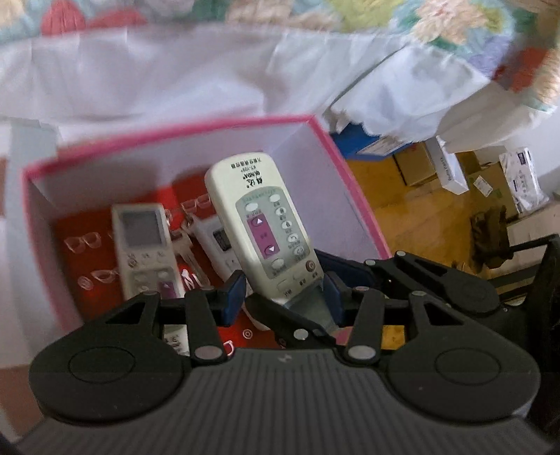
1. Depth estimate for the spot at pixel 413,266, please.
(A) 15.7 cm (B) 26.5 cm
A
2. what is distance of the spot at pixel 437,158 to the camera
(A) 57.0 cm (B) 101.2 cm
A
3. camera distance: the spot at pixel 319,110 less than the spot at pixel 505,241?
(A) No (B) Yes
B
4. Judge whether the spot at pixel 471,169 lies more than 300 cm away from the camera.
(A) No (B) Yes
A
